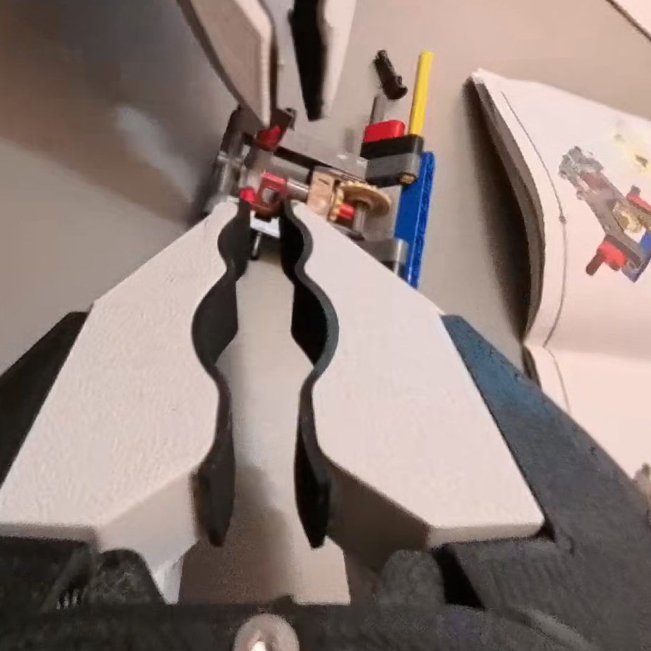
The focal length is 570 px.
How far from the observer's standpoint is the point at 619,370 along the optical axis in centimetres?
21.7

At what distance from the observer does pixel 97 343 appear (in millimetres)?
85

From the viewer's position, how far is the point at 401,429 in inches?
3.10

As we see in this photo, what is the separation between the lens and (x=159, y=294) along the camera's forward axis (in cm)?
9.5

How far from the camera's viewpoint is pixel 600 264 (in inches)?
8.30

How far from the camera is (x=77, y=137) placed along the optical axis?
176 millimetres

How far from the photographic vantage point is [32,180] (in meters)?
0.165

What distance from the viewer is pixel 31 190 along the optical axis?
16.4 centimetres

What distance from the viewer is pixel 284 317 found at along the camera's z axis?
0.181m
